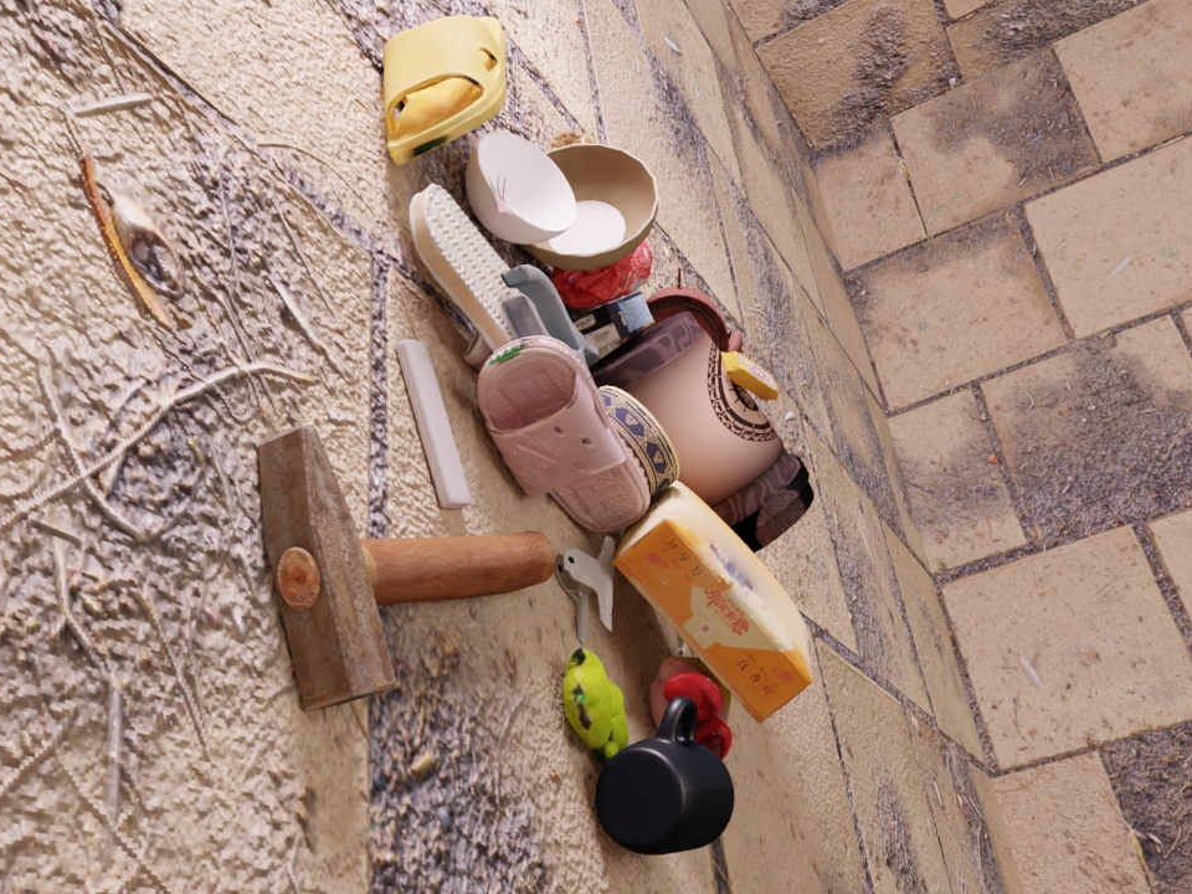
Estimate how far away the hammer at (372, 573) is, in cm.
76.2
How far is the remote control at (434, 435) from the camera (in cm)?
84.4
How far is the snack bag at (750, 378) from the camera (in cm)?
113.3
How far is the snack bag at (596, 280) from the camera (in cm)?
122.4
